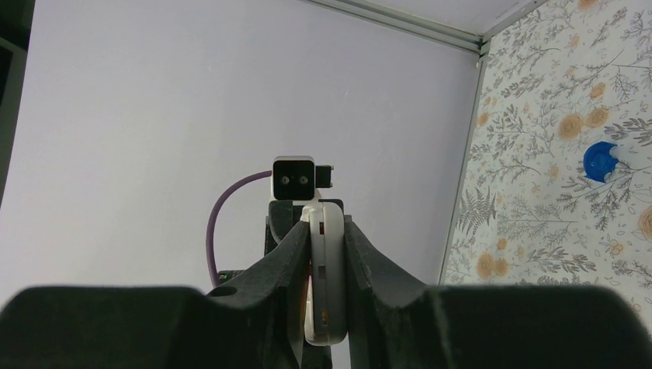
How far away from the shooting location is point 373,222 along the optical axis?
0.789 m

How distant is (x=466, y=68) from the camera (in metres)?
0.825

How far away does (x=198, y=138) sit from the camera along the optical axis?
2.355 ft

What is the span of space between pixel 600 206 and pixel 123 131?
820 mm

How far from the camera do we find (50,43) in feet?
2.182

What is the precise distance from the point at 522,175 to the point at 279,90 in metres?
0.508

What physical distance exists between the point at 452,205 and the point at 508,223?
0.843ft

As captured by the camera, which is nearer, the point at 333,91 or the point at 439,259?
the point at 333,91

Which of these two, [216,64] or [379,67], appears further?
[379,67]

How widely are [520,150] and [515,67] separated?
172mm

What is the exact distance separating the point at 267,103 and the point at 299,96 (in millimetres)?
72

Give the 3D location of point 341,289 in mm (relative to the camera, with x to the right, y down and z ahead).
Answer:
(6, 38, 121)

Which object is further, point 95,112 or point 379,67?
point 379,67

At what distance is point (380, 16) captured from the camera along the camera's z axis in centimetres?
76.6

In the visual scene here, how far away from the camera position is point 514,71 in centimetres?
62.7

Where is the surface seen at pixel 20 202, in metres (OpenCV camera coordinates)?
(-0.604, 0.035, 0.661)

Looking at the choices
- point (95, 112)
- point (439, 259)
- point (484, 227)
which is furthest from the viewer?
point (439, 259)

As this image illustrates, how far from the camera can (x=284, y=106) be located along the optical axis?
748mm

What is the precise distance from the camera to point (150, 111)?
2.296 ft

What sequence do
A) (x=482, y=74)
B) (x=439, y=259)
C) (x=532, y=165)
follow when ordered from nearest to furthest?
(x=532, y=165), (x=482, y=74), (x=439, y=259)

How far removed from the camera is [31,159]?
0.663 m

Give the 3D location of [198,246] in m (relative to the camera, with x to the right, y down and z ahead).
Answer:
(-0.274, 0.134, 0.721)

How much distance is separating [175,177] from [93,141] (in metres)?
0.173
